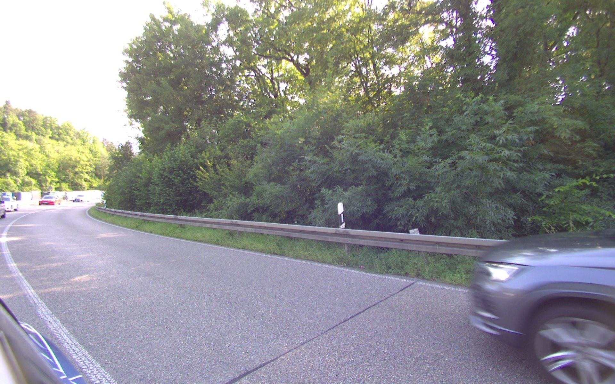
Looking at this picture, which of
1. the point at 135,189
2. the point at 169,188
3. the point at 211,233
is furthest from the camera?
the point at 135,189

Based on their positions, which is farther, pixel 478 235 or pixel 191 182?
pixel 191 182

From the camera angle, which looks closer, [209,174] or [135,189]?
[209,174]

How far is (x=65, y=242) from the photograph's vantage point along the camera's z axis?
10839 mm

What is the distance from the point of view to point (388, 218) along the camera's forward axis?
7547mm

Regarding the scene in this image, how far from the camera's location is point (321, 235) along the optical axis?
745 centimetres

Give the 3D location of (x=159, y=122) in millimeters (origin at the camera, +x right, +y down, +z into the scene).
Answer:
(-11281, -5264, 25115)

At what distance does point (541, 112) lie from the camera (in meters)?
7.40

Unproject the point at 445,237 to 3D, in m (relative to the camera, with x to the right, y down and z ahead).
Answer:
(2.94, 0.94, 6.59)

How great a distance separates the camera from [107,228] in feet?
52.3

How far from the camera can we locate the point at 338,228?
8277mm

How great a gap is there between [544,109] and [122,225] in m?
18.3

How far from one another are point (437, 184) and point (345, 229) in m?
2.23

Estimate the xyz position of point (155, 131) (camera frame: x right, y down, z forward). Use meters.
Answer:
(-12.49, -4.90, 27.08)

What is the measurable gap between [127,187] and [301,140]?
17.0 meters

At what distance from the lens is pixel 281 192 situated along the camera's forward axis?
381 inches

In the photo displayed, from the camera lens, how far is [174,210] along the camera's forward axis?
1703 cm

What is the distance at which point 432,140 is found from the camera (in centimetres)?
795

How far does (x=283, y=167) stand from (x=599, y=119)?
31.9ft

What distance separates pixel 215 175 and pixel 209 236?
6.74 metres

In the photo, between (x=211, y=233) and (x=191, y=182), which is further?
(x=191, y=182)

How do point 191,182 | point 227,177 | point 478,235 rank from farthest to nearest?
point 227,177
point 191,182
point 478,235

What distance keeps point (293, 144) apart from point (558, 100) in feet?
24.6
